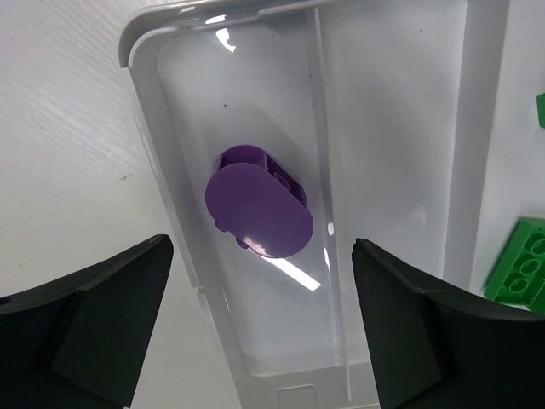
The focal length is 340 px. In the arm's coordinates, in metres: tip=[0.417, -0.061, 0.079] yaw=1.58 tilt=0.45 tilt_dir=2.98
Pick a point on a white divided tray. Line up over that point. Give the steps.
White divided tray: pixel (366, 95)
Where the gripper would land: (257, 216)
Gap right in the picture ~ 0.062 m
Gap up in the picture ~ 0.056 m
Picture right, in the arm's axes = (cos(yaw), sin(yaw)) = (cos(1.58), sin(1.58)) = (-0.009, 1.000)
Picture up, in the arm's axes = (-sin(yaw), cos(yaw)) = (-1.000, -0.009)
Move = gap right * picture right + gap up * picture up = 0.062 * (-0.009, 1.000) + 0.056 * (-1.000, -0.009) = (-0.057, 0.061) m
Goal = tip + move = (0.417, -0.061) + (-0.057, 0.061) = (0.360, 0.000) m
Length of the move = sqrt((-0.057)**2 + 0.061**2) = 0.083 m
Already lined up (within 0.02 m)? 0.083 >= 0.02, so no
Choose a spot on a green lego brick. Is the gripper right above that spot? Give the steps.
Green lego brick: pixel (517, 279)
Where the gripper would land: (257, 216)
Gap right in the picture ~ 0.178 m
Gap up in the picture ~ -0.063 m
Picture right, in the arm's axes = (cos(yaw), sin(yaw)) = (cos(1.58), sin(1.58)) = (-0.009, 1.000)
Picture up, in the arm's axes = (-sin(yaw), cos(yaw)) = (-1.000, -0.009)
Move = gap right * picture right + gap up * picture up = 0.178 * (-0.009, 1.000) + (-0.063) * (-1.000, -0.009) = (0.061, 0.179) m
Goal = tip + move = (0.417, -0.061) + (0.061, 0.179) = (0.478, 0.118) m
Length of the move = sqrt(0.061**2 + 0.179**2) = 0.189 m
Lined up (within 0.02 m)? 0.189 >= 0.02, so no
